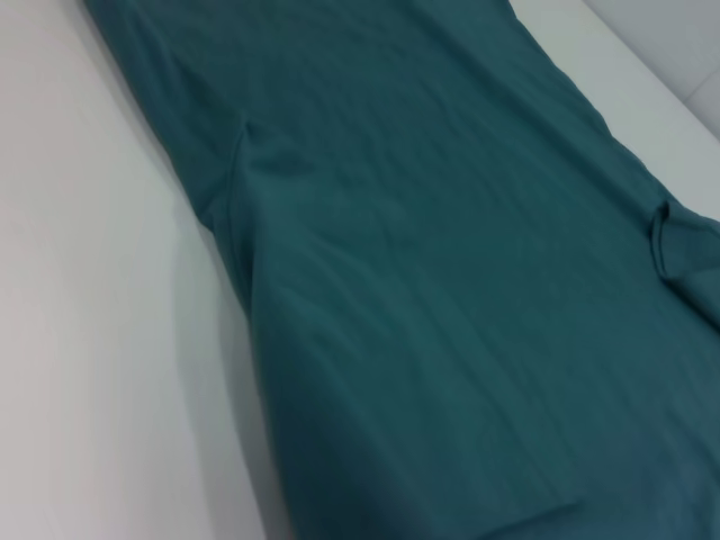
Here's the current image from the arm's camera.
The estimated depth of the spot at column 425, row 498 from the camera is 23 cm.
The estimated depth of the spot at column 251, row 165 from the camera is 30 cm.
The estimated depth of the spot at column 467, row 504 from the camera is 24 cm.
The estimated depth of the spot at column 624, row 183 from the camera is 56 cm.
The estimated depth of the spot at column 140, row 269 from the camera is 24 cm.
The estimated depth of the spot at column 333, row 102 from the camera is 41 cm.
